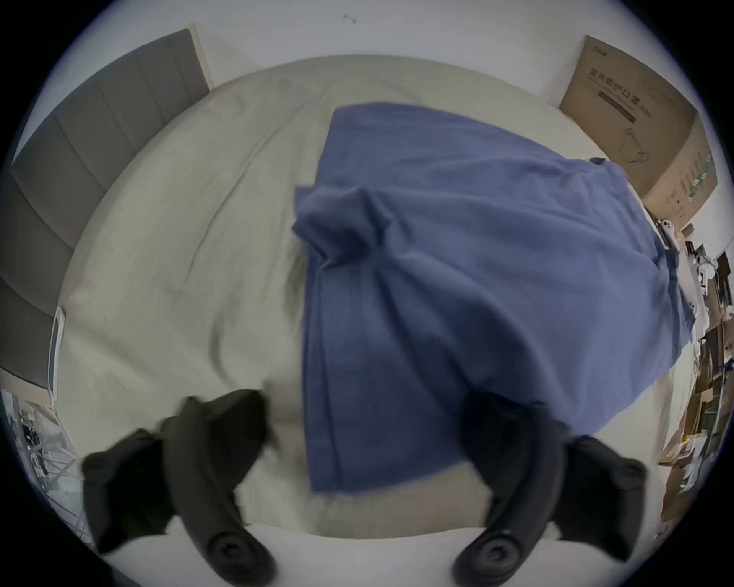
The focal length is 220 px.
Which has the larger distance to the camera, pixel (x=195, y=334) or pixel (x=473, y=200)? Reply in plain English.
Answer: Between pixel (x=195, y=334) and pixel (x=473, y=200), the object deeper in the scene is pixel (x=473, y=200).
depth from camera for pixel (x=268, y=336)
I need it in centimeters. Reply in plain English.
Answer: The range from the camera to pixel (x=268, y=336) is 10.0 cm.
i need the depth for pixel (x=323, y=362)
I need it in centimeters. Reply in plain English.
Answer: From where the picture was taken, pixel (x=323, y=362) is about 13.0 cm away.
